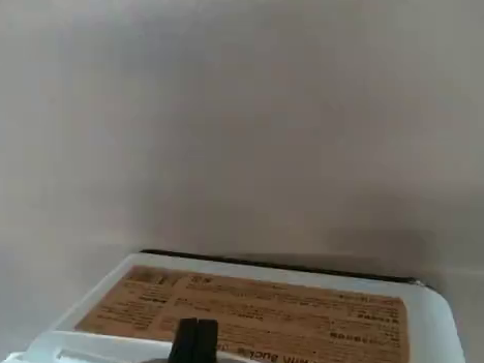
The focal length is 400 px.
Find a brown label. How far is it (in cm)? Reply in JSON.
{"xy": [335, 336], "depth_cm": 17.9}
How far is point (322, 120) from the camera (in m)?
0.19
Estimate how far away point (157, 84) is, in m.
0.21
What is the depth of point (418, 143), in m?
0.18
